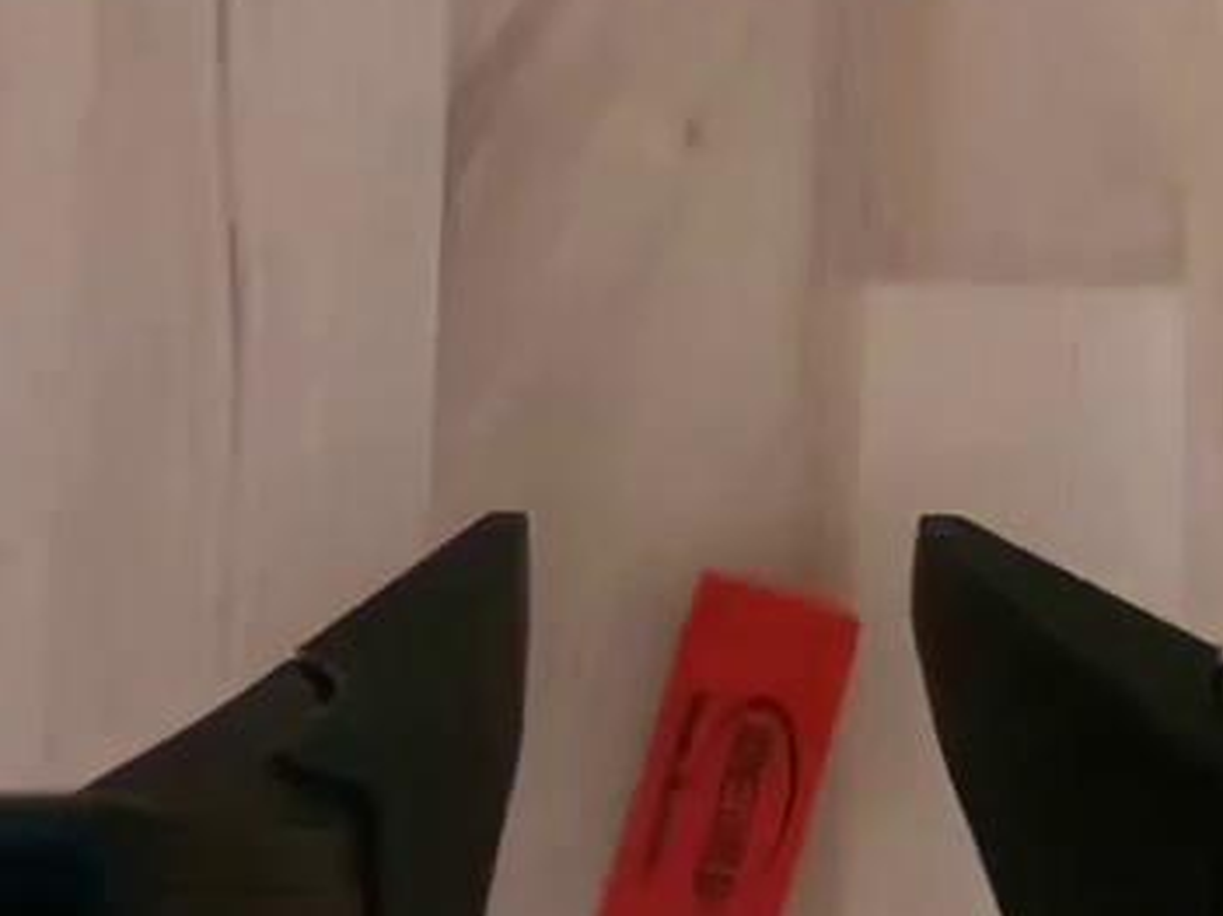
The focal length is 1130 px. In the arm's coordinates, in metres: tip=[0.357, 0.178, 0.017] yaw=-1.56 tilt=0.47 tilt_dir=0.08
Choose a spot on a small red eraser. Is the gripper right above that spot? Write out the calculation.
Small red eraser: at (725, 774)
Going straight down, the gripper lands at: (727, 543)
Gap right in the image ~ -0.001 m
Gap up in the image ~ -0.026 m
Image right, in the arm's axes = (cos(yaw), sin(yaw)) = (cos(-1.56), sin(-1.56)) = (0.011, -1.000)
Image up, in the arm's axes = (-sin(yaw), cos(yaw)) = (1.000, 0.011)
Move = gap right * image right + gap up * image up = -0.001 * (0.011, -1.000) + (-0.026) * (1.000, 0.011) = (-0.026, 0.001) m
Target = tip + move = (0.357, 0.178) + (-0.026, 0.001) = (0.331, 0.179) m
Length of the move = sqrt((-0.026)**2 + 0.001**2) = 0.026 m
Lined up (within 0.02 m)? 0.026 >= 0.02, so no
